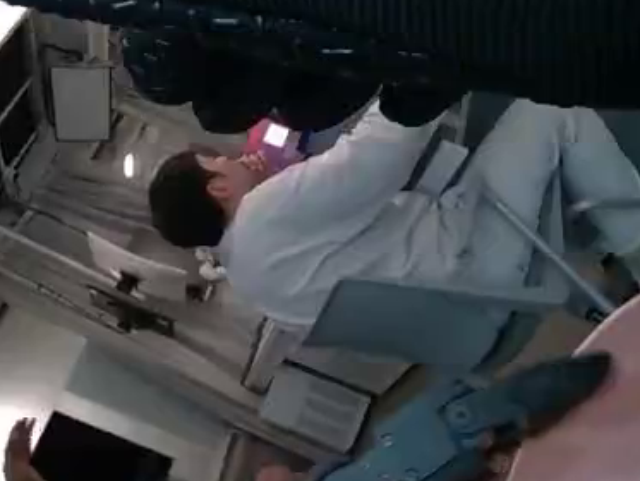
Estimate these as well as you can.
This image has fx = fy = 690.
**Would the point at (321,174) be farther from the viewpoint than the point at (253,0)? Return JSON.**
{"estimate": true}

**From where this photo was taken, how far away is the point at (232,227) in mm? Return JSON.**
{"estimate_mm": 1218}

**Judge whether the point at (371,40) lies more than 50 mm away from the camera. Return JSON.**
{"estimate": true}

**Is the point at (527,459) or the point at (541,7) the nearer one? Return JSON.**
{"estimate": "point at (541,7)"}

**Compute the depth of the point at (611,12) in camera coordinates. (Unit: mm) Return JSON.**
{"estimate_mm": 84}

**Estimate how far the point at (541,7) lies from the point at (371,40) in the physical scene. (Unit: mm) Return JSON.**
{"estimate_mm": 21}

